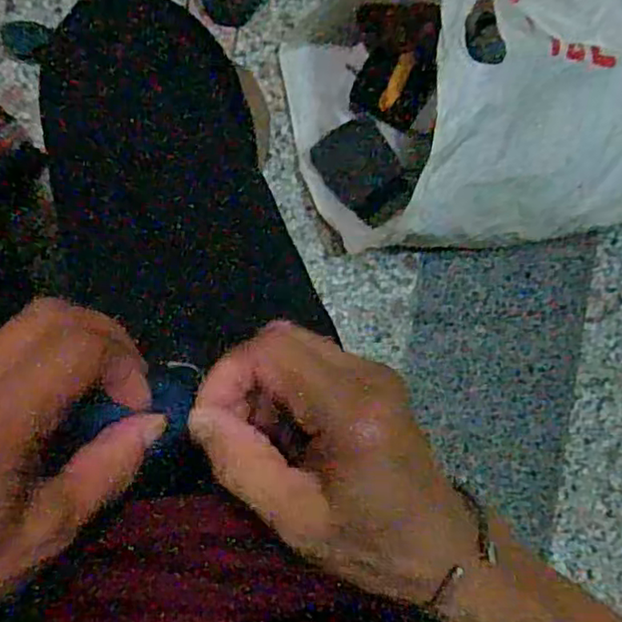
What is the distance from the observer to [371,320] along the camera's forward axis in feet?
2.782

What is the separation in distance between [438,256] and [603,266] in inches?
9.69

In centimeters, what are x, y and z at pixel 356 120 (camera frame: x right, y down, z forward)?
(5.4, -23.3, 80.0)

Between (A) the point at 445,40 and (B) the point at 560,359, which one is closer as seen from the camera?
(A) the point at 445,40

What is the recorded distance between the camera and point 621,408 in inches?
36.98

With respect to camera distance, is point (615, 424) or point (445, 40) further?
point (615, 424)

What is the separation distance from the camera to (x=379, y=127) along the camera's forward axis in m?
0.794

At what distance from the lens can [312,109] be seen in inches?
32.55

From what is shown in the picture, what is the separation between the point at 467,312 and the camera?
88.2cm

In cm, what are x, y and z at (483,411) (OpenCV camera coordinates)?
(23.0, 13.8, 88.2)

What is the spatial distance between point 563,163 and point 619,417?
40.4 centimetres

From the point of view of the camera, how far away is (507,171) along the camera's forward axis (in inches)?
27.77

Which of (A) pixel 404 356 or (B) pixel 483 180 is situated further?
(A) pixel 404 356

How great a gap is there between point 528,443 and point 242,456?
0.747 m

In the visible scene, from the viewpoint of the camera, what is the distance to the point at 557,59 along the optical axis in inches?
26.75

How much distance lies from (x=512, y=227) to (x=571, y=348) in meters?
0.239

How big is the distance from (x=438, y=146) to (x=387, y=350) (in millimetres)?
295

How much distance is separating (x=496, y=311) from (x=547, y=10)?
14.67 inches

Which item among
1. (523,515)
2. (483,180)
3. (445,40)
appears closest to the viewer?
(445,40)

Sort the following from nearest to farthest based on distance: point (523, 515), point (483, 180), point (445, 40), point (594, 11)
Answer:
point (445, 40) → point (483, 180) → point (594, 11) → point (523, 515)

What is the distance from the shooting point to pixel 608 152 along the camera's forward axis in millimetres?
767

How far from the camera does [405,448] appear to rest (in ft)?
0.828

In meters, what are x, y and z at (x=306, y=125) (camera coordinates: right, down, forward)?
(-0.007, -0.236, 0.824)
